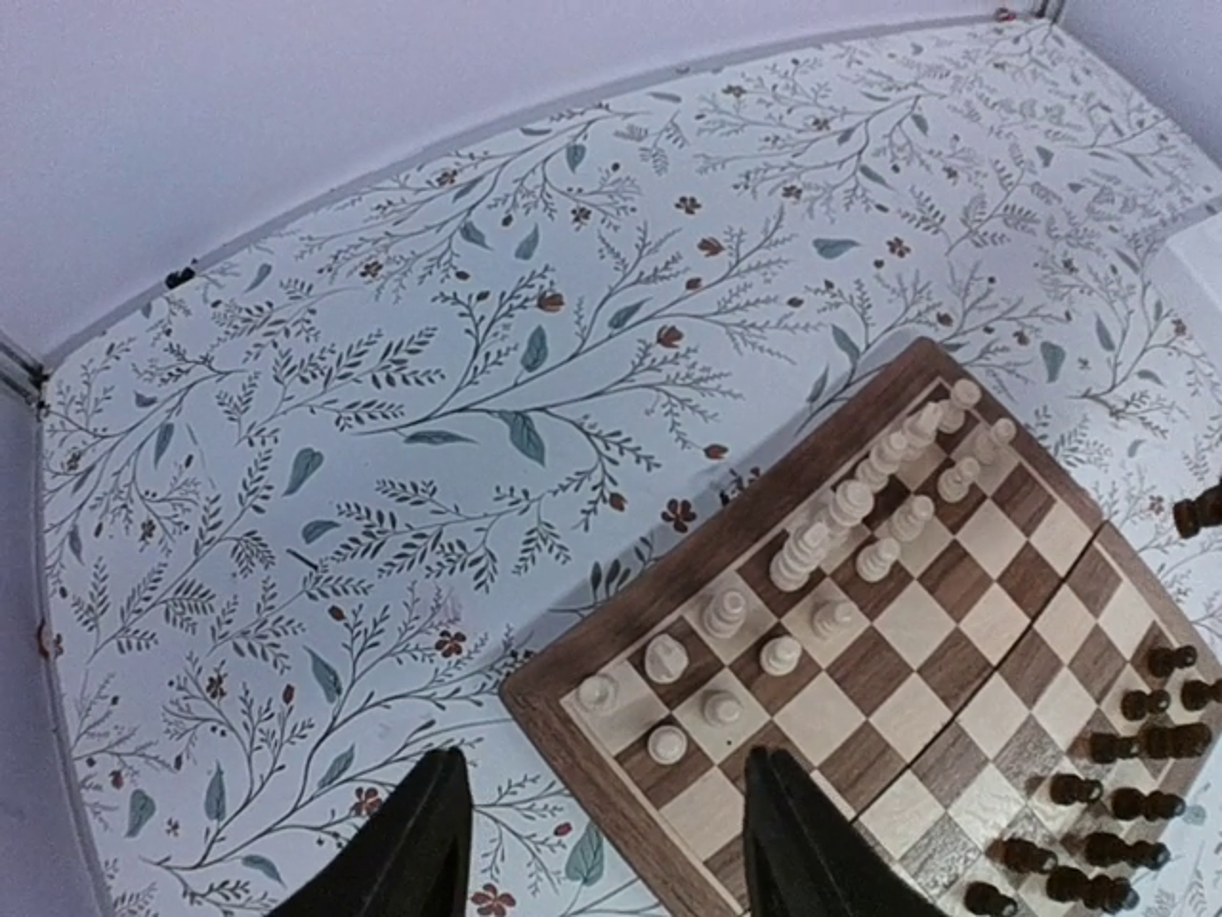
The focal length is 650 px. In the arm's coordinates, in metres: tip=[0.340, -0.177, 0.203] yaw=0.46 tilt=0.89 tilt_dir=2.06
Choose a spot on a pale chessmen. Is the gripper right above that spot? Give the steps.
Pale chessmen: at (957, 482)
Going straight down, the gripper lands at: (627, 753)
Gap right in the image ~ 0.161 m
Gap up in the image ~ 0.112 m
Image right, in the arm's axes = (cos(yaw), sin(yaw)) = (cos(0.46), sin(0.46)) = (0.896, 0.444)
Image up, in the arm's axes = (-sin(yaw), cos(yaw)) = (-0.444, 0.896)
Move = gap right * image right + gap up * image up = 0.161 * (0.896, 0.444) + 0.112 * (-0.444, 0.896) = (0.095, 0.172) m
New position = tip + move = (0.340, -0.177) + (0.095, 0.172) = (0.435, -0.005) m
Length of the move = sqrt(0.095**2 + 0.172**2) = 0.196 m
Lined up (within 0.02 m)? 0.196 >= 0.02, so no
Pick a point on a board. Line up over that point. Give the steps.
Board: at (999, 644)
Going straight down, the gripper lands at: (627, 753)
Gap right in the image ~ 0.174 m
Gap up in the image ~ 0.033 m
Image right, in the arm's axes = (cos(yaw), sin(yaw)) = (cos(0.46), sin(0.46)) = (0.896, 0.444)
Image up, in the arm's axes = (-sin(yaw), cos(yaw)) = (-0.444, 0.896)
Move = gap right * image right + gap up * image up = 0.174 * (0.896, 0.444) + 0.033 * (-0.444, 0.896) = (0.141, 0.107) m
New position = tip + move = (0.340, -0.177) + (0.141, 0.107) = (0.481, -0.070) m
Length of the move = sqrt(0.141**2 + 0.107**2) = 0.177 m
Lined up before the move (within 0.02 m)? 0.177 >= 0.02, so no
